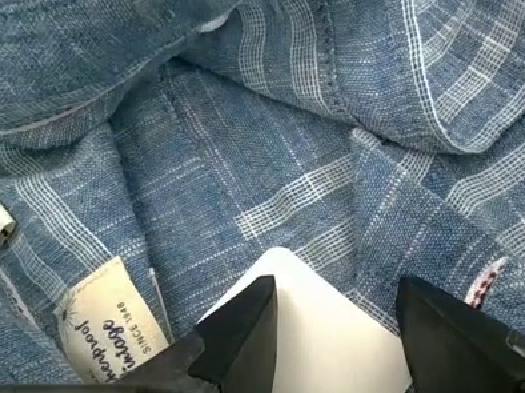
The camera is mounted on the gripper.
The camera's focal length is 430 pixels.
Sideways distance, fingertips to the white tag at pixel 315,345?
Left: 0.6 cm
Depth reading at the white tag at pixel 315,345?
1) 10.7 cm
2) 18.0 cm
1
